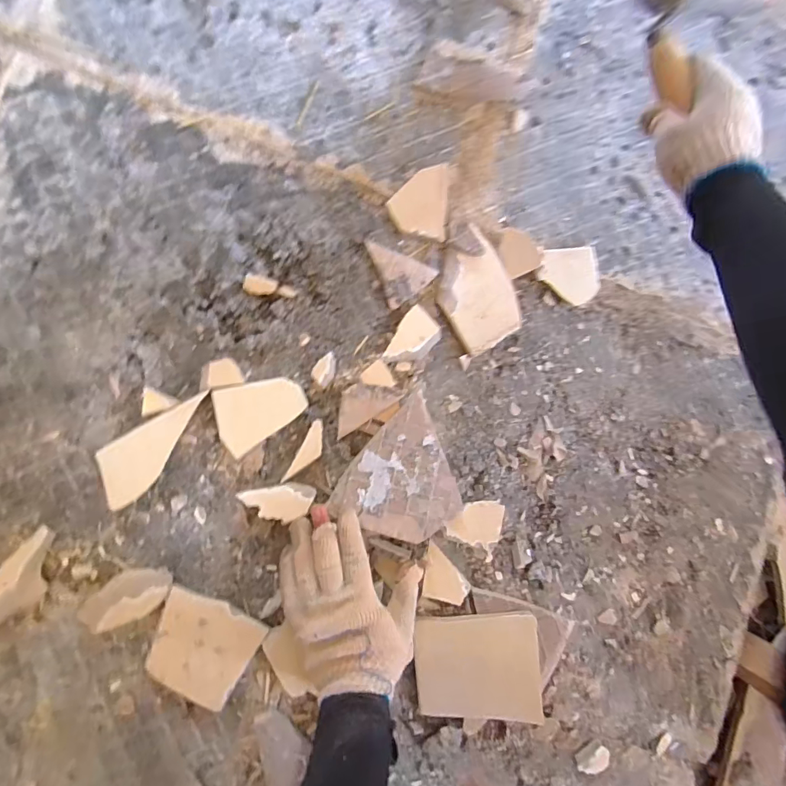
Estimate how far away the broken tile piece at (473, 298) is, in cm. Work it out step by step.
Edges: (446, 248), (501, 342)
Physical span ≈ 12.5 cm
Span in the image = √((501 - 446)² + (342 - 248)²) = 109 px
Focal length ≈ 440 px
Depth = focal length × physical span / span in the image = 440 × 12.5 / 109 = 50.5 cm
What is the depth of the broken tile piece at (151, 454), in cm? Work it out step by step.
Edges: (95, 461), (208, 394)
Physical span ≈ 13.5 cm
Span in the image = √((208 - 95)² + (461 - 394)²) = 131 px
Depth = focal length × physical span / span in the image = 440 × 13.5 / 131 = 45.3 cm
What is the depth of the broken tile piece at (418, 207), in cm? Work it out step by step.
Edges: (438, 164), (438, 242)
Physical span ≈ 9.0 cm
Span in the image = 242 - 164 = 78 px
Depth = focal length × physical span / span in the image = 440 × 9.0 / 78 = 50.8 cm
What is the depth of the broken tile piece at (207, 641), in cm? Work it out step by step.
Edges: (160, 616), (247, 667)
Physical span ≈ 10.2 cm
Span in the image = √((247 - 160)² + (667 - 616)²) = 101 px
Depth = focal length × physical span / span in the image = 440 × 10.2 / 101 = 44.4 cm
